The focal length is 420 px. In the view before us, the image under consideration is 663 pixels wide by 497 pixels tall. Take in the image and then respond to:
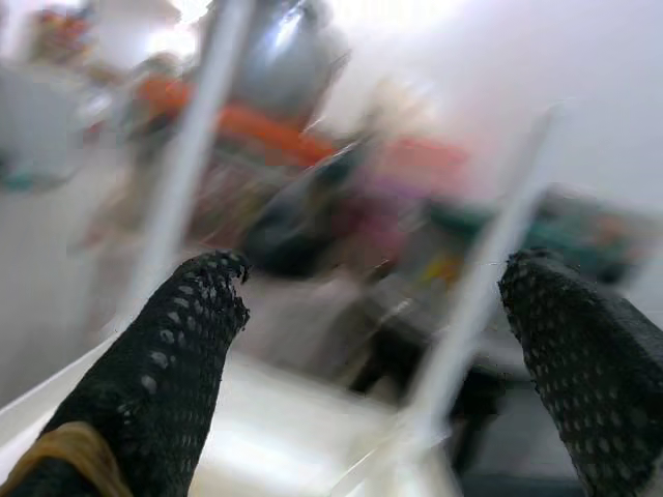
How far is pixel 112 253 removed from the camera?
736mm

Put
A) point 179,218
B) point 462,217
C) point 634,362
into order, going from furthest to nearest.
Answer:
point 462,217, point 179,218, point 634,362

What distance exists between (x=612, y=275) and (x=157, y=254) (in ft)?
2.314

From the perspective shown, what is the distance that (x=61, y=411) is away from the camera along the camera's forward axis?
6.4 cm

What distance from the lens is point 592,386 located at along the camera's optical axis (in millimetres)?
68

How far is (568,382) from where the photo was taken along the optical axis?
7.5 centimetres

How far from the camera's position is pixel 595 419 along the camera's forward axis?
0.222 feet

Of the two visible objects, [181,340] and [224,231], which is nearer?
[181,340]

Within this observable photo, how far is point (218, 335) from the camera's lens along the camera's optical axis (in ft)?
0.271

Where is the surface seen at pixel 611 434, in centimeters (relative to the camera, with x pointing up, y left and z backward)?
(-2.9, -4.2, -6.4)

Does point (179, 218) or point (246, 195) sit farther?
point (246, 195)

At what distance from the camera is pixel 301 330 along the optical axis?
909 millimetres

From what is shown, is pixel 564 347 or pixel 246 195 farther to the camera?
pixel 246 195

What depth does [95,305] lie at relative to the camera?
2.454 ft

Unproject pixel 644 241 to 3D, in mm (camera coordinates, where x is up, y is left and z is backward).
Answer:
(2, -537, -730)

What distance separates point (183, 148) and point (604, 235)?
74.1 centimetres

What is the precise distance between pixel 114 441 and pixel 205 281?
3.1cm

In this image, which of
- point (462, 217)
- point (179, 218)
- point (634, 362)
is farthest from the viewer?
point (462, 217)

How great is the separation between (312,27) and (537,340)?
0.848 metres

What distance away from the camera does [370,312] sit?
96.6 centimetres

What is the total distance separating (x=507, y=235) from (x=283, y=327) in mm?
550

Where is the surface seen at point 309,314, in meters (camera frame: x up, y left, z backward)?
(-0.152, 0.052, -0.903)
